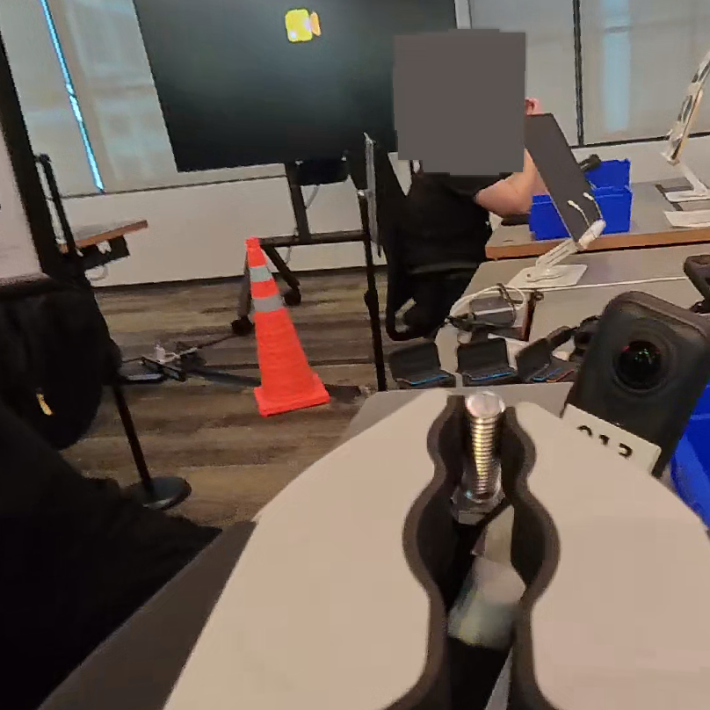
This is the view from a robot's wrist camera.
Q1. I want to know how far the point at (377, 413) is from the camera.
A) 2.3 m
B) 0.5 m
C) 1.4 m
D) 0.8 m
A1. D)

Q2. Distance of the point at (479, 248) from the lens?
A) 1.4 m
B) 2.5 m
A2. B)

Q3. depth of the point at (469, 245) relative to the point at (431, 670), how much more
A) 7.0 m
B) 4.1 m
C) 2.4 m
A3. C)

